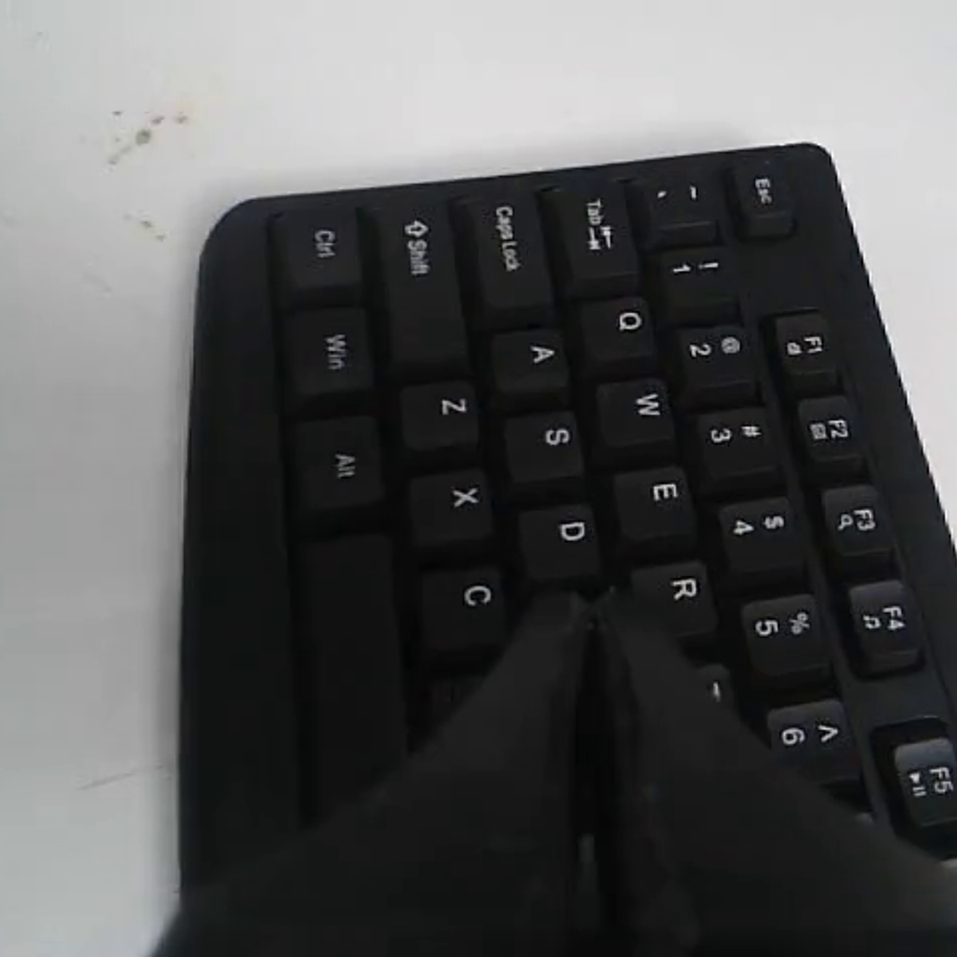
the keyboard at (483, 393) lateral side relative to the gripper:
left
